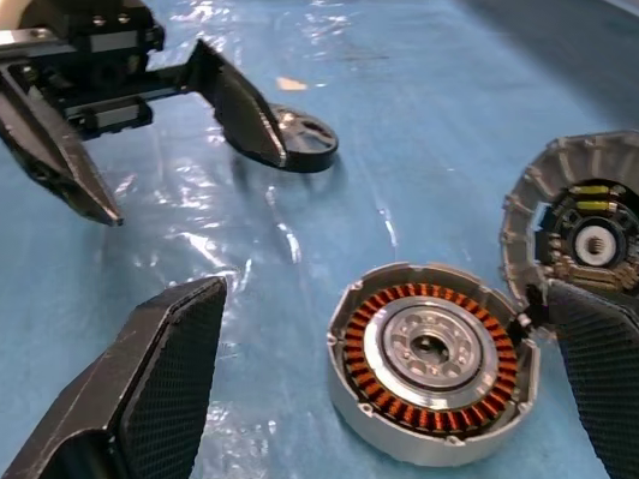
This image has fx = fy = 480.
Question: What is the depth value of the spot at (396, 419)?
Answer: Approximately 0.181 m.

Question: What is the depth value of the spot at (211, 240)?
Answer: Approximately 0.286 m.

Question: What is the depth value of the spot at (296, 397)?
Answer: Approximately 0.213 m.

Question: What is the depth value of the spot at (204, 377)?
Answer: Approximately 0.090 m.

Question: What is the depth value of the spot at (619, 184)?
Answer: Approximately 0.174 m.

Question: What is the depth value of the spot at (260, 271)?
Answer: Approximately 0.270 m.

